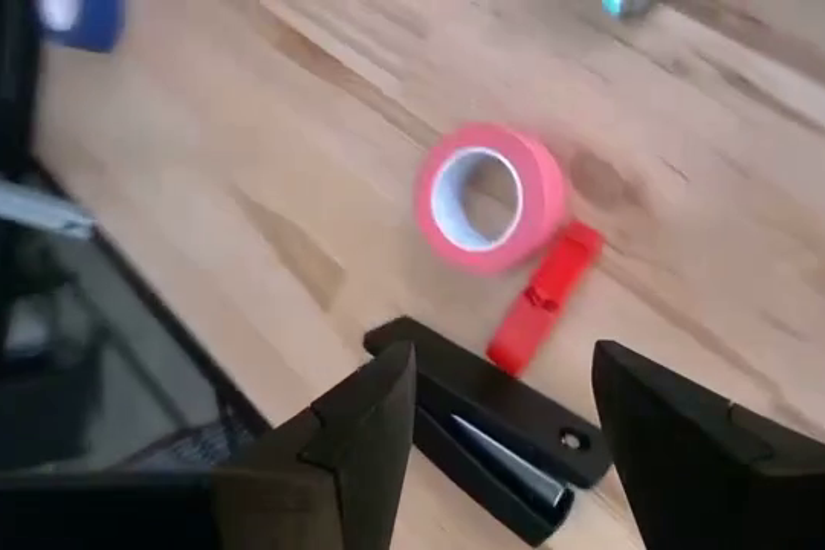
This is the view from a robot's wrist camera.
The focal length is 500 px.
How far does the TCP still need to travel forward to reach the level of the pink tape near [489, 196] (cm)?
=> 13.1
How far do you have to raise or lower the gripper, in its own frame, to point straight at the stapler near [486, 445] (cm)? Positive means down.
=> 8.9
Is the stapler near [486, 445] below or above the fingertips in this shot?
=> below
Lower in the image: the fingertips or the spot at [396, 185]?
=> the fingertips
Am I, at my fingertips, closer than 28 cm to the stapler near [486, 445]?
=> yes
